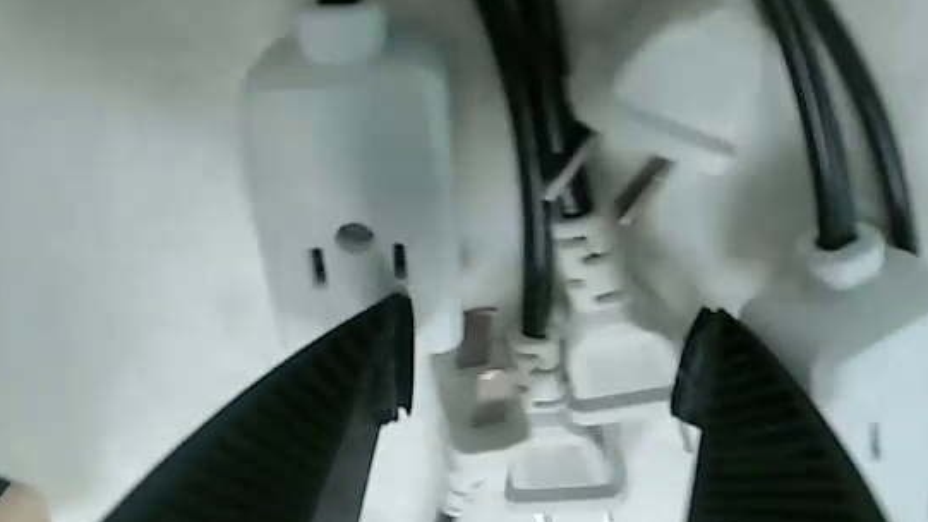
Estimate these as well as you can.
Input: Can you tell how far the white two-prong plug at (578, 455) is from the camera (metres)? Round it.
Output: 0.14
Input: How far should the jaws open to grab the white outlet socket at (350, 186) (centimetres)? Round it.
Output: 3
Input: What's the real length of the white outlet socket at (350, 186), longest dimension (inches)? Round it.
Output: 2
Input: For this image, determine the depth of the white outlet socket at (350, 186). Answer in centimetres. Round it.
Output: 11
